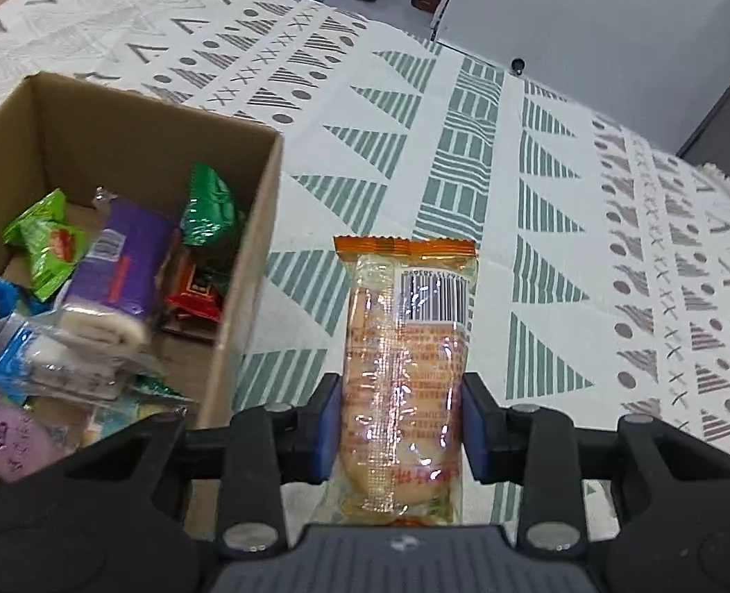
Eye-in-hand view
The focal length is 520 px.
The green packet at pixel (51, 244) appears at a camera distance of 0.24 meters.
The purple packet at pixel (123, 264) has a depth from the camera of 0.21 meters.
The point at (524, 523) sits 0.06 meters from the camera.
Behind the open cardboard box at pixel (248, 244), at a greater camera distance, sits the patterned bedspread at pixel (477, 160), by 0.25 meters.
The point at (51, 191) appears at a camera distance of 0.28 meters.
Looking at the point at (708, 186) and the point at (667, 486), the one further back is the point at (708, 186).
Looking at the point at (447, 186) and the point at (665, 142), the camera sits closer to the point at (447, 186).
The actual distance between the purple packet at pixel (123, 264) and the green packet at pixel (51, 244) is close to 0.07 meters.
